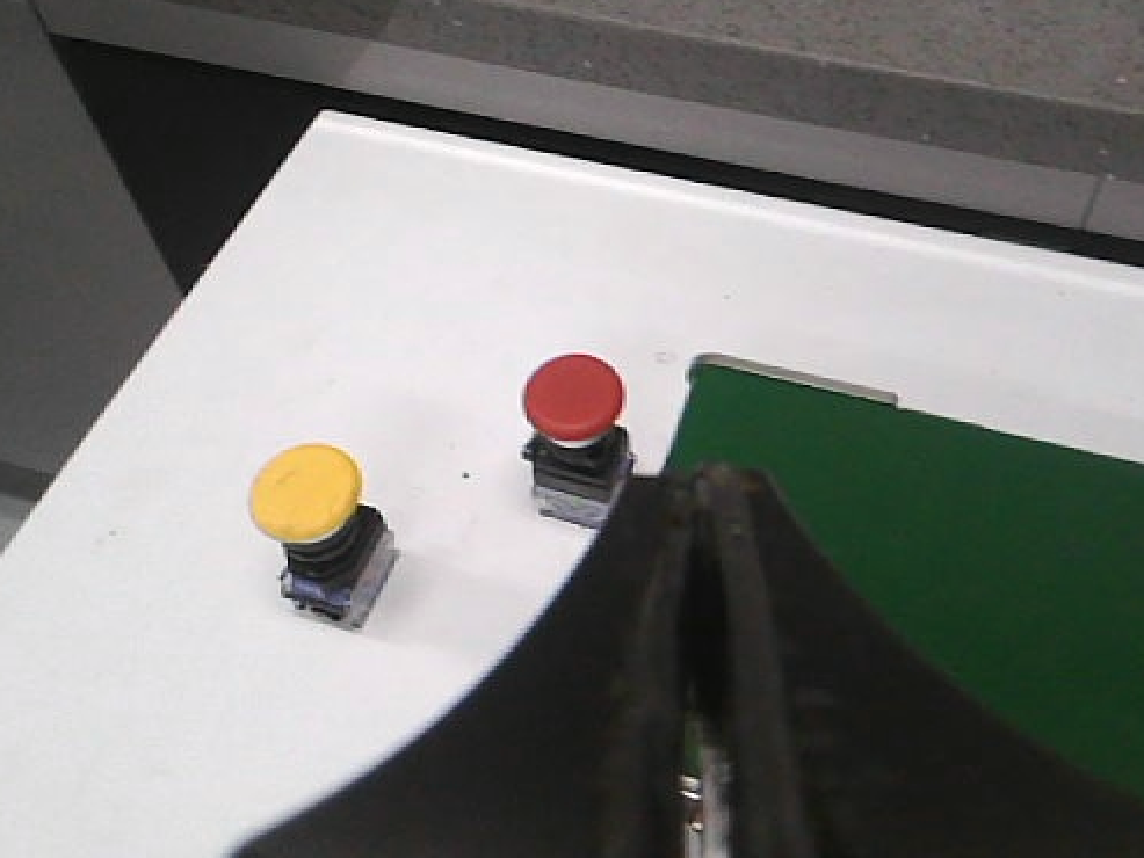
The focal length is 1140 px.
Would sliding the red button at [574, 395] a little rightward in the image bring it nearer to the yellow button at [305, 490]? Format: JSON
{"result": "no"}

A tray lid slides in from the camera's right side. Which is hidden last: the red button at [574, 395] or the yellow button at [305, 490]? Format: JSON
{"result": "the yellow button"}

